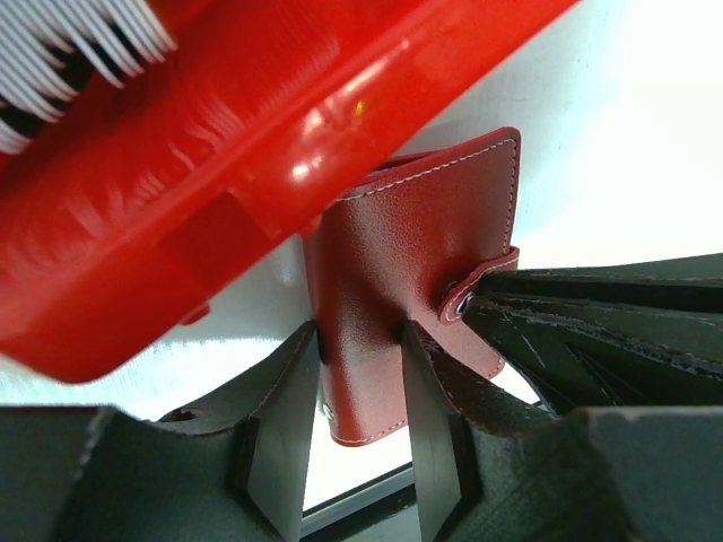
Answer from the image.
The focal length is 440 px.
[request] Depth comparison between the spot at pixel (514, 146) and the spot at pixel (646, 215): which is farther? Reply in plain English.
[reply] The spot at pixel (646, 215) is the farther one.
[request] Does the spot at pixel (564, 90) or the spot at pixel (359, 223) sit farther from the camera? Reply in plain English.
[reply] The spot at pixel (564, 90) is deeper.
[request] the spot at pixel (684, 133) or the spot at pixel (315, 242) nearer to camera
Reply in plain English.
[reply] Pretty sure it's the spot at pixel (315, 242).
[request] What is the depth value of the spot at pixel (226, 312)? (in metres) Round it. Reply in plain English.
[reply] Maybe 0.13 m.
